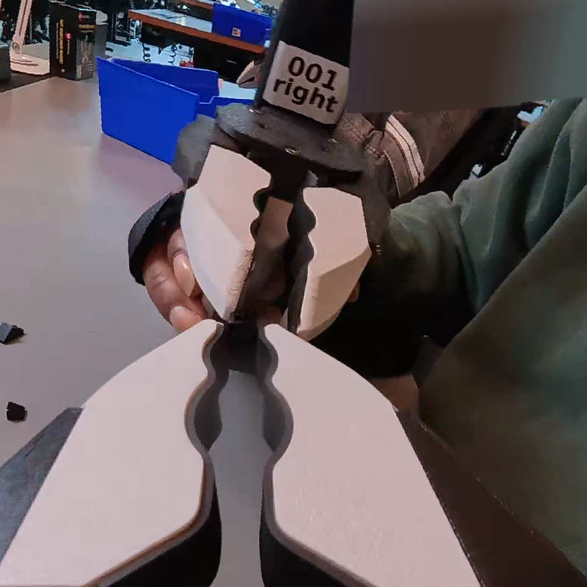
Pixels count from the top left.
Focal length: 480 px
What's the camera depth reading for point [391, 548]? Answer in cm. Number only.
6.6
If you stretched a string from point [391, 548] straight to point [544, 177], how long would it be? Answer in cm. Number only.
33.2
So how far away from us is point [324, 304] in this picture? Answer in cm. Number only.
15.6
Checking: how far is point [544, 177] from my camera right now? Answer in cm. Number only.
34.5
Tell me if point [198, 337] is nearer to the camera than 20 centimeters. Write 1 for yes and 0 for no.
1
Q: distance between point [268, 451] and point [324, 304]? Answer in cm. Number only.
13.8
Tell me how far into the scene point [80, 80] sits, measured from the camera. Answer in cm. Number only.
111.7
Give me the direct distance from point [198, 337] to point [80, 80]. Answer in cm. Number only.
120.0
